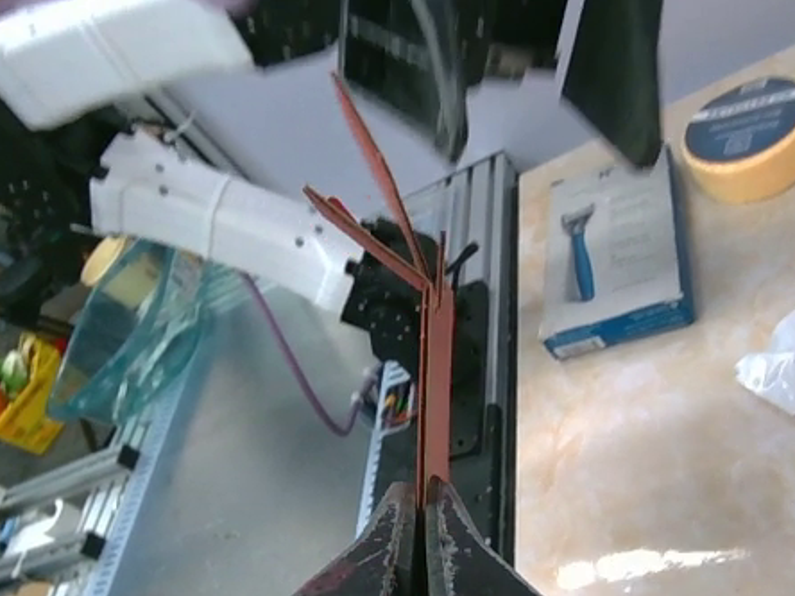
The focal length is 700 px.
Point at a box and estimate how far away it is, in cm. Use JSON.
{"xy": [618, 283], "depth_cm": 53.8}
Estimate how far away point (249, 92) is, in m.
0.769
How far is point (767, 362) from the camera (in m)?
0.465
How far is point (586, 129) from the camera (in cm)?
77.4
